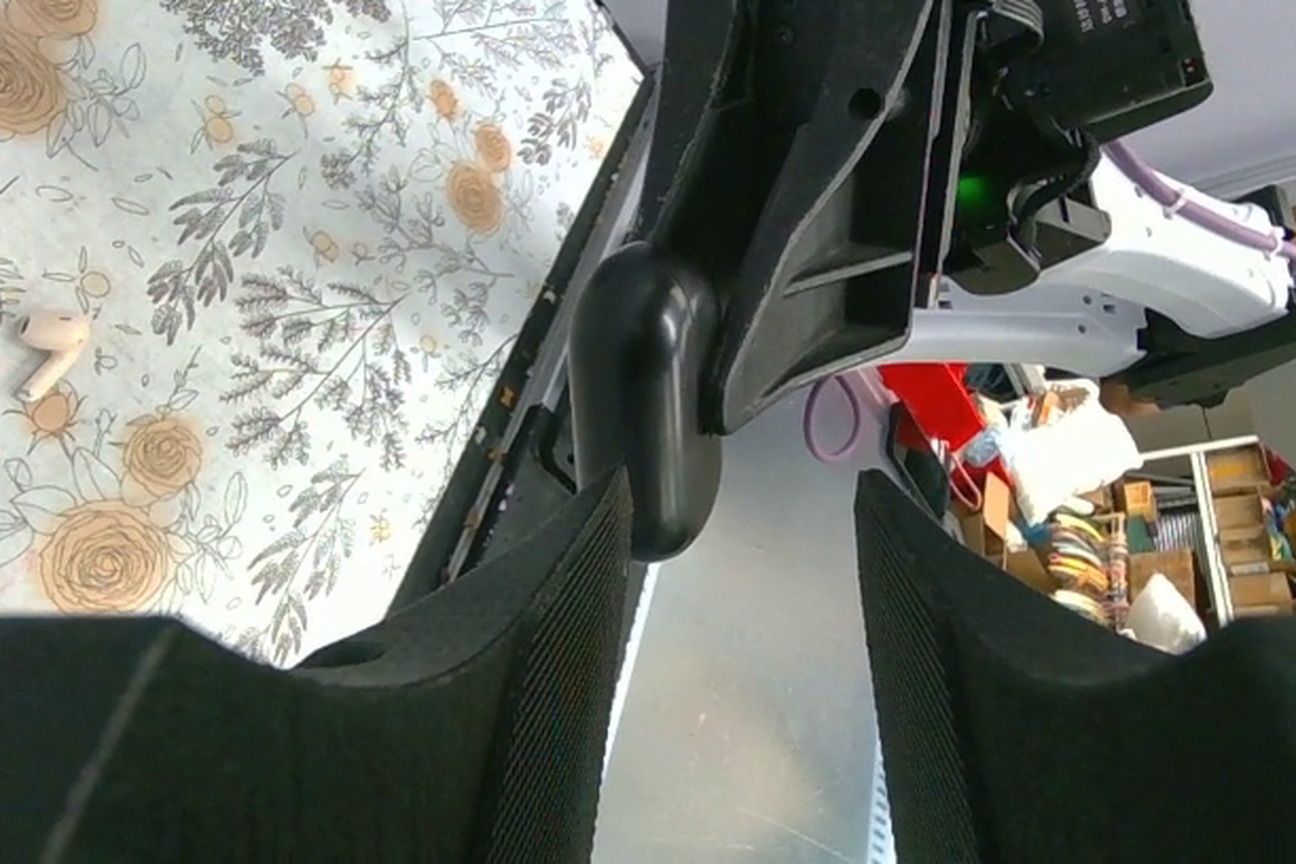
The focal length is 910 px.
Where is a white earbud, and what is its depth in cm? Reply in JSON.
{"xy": [54, 333], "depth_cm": 30.2}
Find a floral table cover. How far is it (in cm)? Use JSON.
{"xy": [248, 92], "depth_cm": 39.2}
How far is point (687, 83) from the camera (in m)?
0.22
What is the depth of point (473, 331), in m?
0.48
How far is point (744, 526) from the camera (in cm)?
67.1
